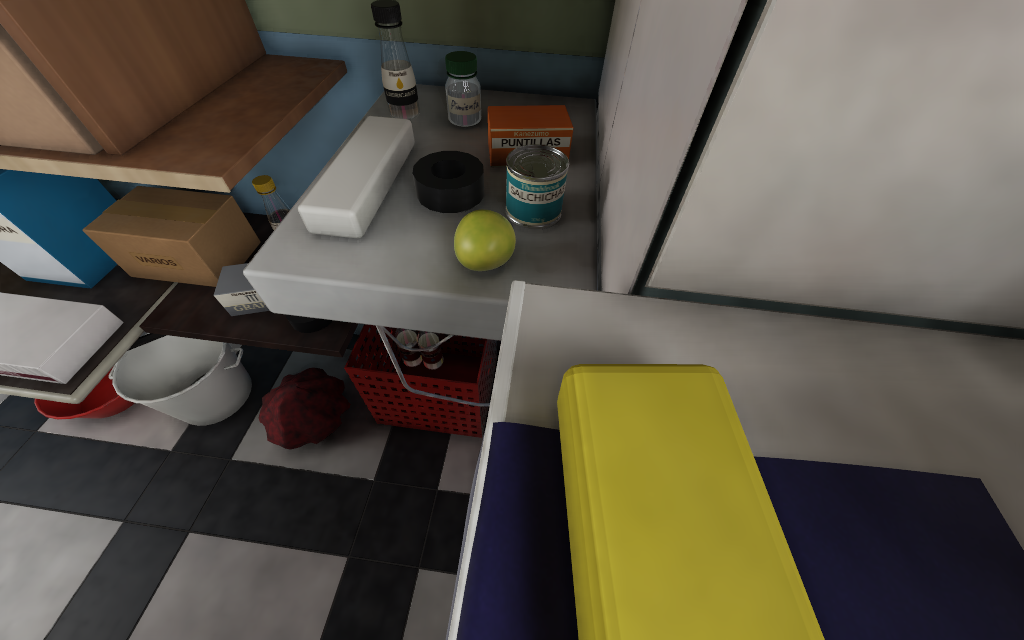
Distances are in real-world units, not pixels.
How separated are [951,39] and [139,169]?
636 mm

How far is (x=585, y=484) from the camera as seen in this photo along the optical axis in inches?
5.44

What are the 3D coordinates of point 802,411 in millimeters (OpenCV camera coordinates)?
(145, 46, 196)

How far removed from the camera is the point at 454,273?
38.1 centimetres

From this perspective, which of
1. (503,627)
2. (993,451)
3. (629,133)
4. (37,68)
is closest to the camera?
(503,627)

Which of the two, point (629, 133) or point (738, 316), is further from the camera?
point (629, 133)

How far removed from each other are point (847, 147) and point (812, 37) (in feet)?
0.166

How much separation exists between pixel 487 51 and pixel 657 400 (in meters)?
0.641

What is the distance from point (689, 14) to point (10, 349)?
0.999 m

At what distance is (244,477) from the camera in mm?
1005

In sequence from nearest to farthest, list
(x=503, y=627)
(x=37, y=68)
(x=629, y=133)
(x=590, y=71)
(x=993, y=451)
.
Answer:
1. (x=503, y=627)
2. (x=993, y=451)
3. (x=629, y=133)
4. (x=37, y=68)
5. (x=590, y=71)

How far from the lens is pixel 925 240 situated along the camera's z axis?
189 millimetres

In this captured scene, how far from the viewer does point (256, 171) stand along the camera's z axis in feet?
2.746

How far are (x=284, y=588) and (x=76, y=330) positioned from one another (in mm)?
651

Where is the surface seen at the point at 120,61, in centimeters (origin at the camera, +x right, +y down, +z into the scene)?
(-43.3, -28.6, 43.4)

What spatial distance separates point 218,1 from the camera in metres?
0.545

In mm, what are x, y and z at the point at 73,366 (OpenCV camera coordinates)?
(-724, 77, 648)

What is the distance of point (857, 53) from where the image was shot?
0.449 feet

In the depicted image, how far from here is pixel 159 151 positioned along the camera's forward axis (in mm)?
455

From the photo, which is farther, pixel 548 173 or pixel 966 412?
pixel 548 173

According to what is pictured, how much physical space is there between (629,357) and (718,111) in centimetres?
12.0

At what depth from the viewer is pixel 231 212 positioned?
771 mm
